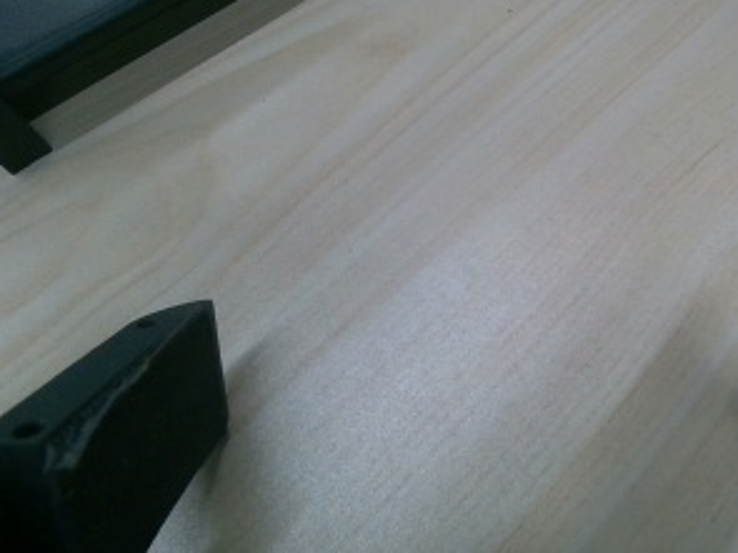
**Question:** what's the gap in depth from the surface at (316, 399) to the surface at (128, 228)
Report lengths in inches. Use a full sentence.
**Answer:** With the surface at (316, 399) set to zero depth, the surface at (128, 228) sits at 1.2 inches.

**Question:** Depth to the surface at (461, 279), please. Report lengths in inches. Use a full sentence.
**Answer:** The surface at (461, 279) sits 5.3 inches from the camera.

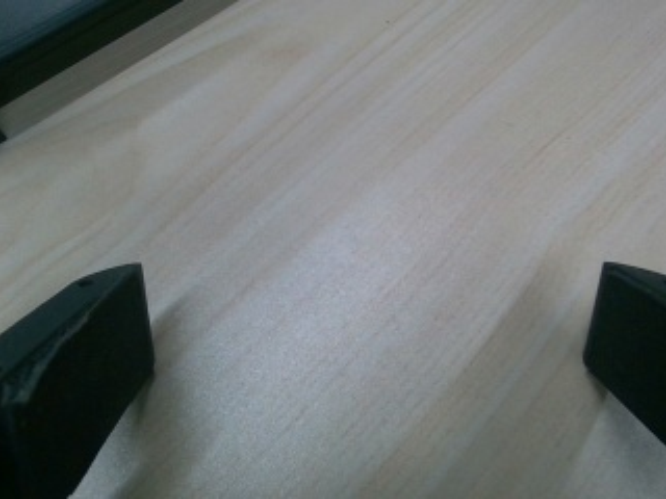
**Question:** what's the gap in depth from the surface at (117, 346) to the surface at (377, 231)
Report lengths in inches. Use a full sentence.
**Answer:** With the surface at (117, 346) set to zero depth, the surface at (377, 231) sits at 2.4 inches.

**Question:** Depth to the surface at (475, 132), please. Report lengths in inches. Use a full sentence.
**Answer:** The surface at (475, 132) sits 6.2 inches from the camera.

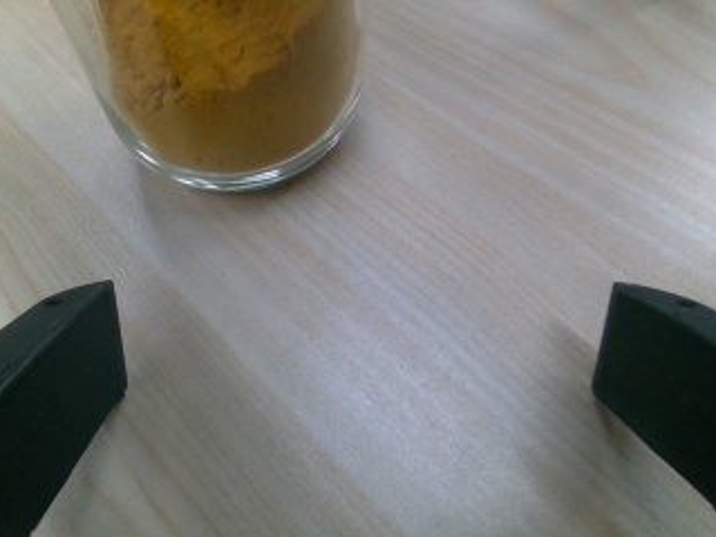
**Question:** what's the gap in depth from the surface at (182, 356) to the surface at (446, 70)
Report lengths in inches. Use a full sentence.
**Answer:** With the surface at (182, 356) set to zero depth, the surface at (446, 70) sits at 2.0 inches.

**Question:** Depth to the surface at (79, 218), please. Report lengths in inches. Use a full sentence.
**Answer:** The surface at (79, 218) sits 5.6 inches from the camera.

